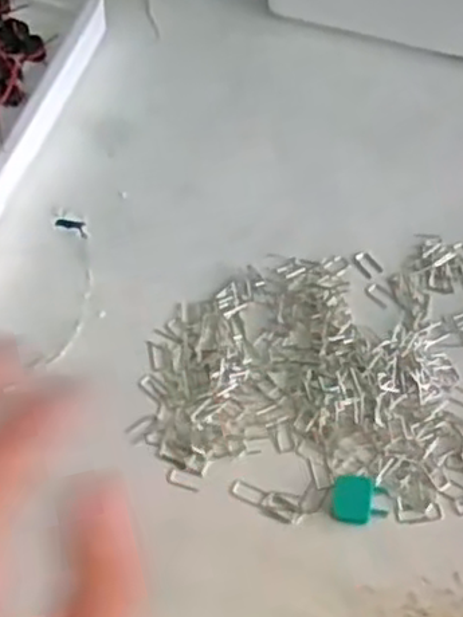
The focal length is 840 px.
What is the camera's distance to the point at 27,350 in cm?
42.1

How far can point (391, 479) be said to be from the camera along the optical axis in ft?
1.27

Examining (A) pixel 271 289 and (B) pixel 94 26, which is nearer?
(A) pixel 271 289

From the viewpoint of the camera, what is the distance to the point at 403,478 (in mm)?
388

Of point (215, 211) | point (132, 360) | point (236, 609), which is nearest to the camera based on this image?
point (236, 609)

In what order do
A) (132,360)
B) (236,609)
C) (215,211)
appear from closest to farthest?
(236,609) < (132,360) < (215,211)

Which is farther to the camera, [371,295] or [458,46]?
[458,46]

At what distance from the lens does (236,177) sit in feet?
1.58

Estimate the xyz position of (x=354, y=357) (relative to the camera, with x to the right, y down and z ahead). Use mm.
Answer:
(62, 25, 416)

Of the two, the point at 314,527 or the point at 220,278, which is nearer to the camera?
the point at 314,527

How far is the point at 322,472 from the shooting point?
0.39 meters

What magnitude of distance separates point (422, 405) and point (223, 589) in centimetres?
13.1

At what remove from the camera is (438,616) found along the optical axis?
35.5 centimetres

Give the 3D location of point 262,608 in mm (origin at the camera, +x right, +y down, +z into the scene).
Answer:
(14, 132, 359)

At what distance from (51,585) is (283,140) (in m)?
0.32

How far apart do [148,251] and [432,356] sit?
16.0 cm

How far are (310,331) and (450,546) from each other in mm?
126

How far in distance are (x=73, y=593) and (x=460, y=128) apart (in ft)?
1.19

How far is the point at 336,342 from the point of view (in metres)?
0.42

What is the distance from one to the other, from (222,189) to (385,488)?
192 millimetres

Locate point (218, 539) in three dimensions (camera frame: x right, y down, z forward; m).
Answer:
(-0.006, 0.105, 0.375)

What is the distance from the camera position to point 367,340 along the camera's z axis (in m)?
0.42

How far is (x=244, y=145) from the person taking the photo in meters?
0.49
